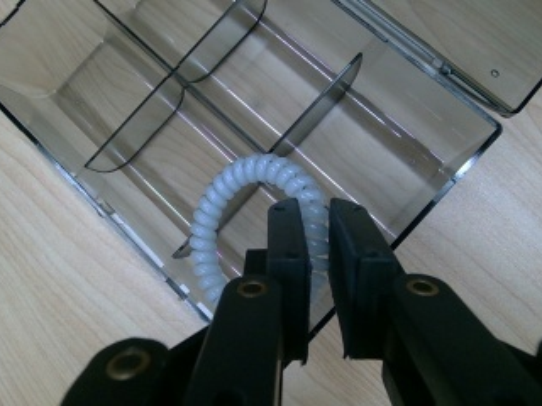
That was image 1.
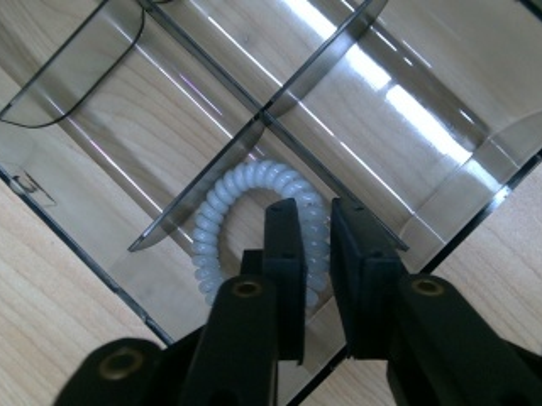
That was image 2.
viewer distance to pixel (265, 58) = 0.135 metres
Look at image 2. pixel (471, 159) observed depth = 0.129 metres
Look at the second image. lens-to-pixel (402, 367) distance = 0.065 metres
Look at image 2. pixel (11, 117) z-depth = 0.119 metres
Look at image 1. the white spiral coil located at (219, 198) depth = 0.118 metres
